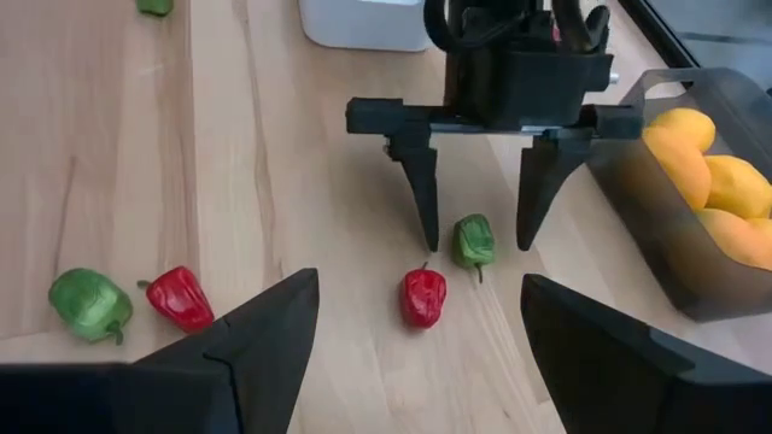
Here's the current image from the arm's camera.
(1) the green pepper @ (473, 242) how wide
Use cm. Just the number.
Solution: 2.8
(2) Camera distance of the green pepper @ (473, 242) (cm)? Just the number.
Solution: 26.1
